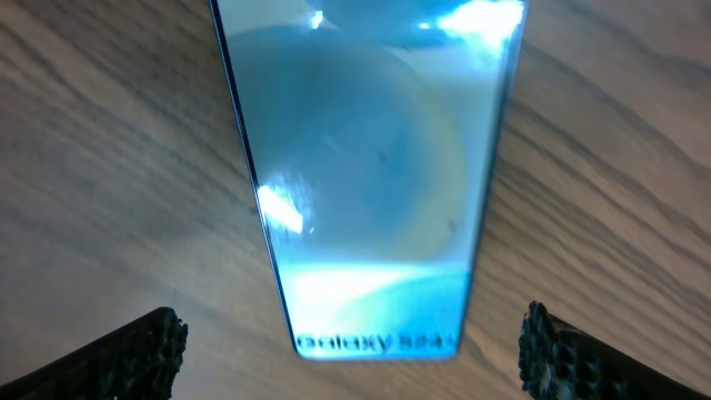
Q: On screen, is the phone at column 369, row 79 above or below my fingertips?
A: The phone at column 369, row 79 appears above the fingertips in the photo.
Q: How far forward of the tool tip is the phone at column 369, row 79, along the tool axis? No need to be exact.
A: About 3 centimeters along the axis.
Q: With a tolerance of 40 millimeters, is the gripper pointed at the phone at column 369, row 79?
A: No
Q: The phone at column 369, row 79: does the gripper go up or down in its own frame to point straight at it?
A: It's up.
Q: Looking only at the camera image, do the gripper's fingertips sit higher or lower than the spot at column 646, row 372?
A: In the camera image, the gripper's fingertips appear higher than the spot at column 646, row 372.
